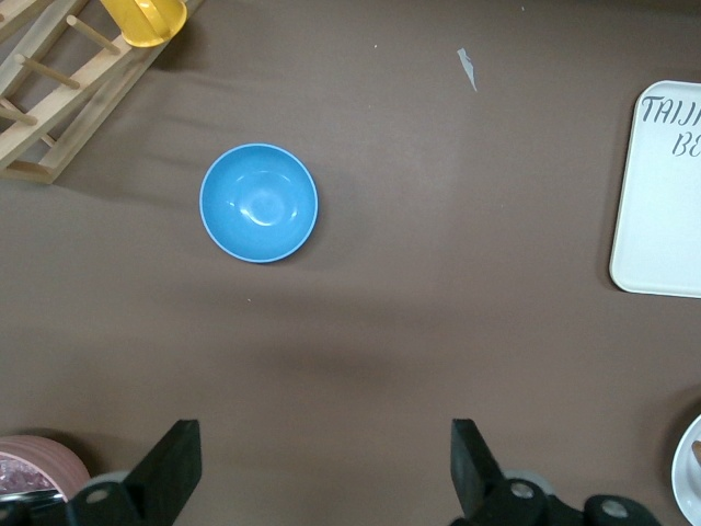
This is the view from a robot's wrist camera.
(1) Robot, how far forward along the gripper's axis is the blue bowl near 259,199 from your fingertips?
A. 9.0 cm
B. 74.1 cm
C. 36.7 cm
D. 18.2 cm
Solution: C
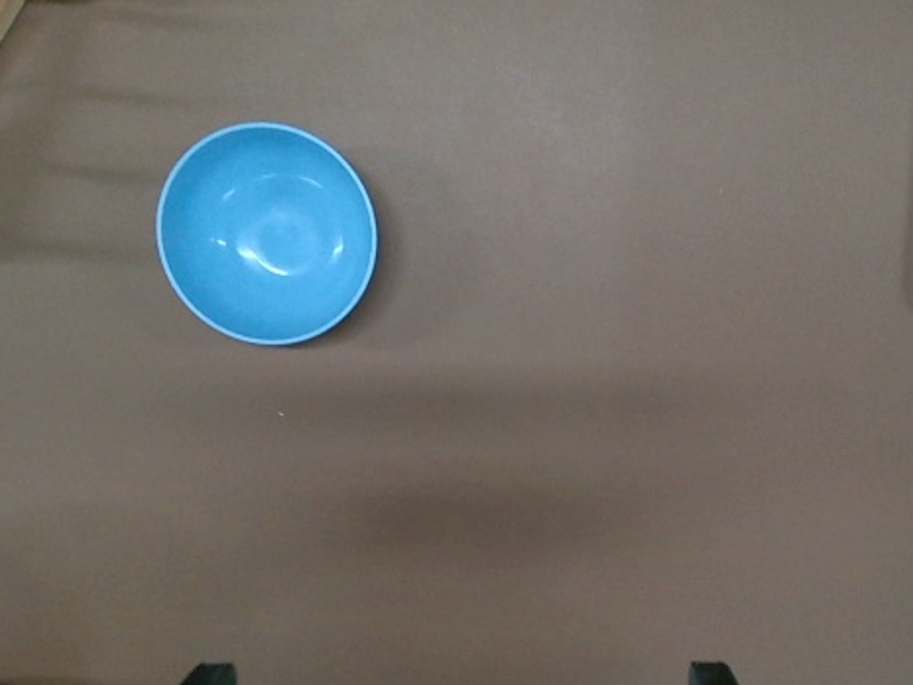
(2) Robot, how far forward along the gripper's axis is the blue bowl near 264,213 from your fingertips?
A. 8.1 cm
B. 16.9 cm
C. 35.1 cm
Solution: C
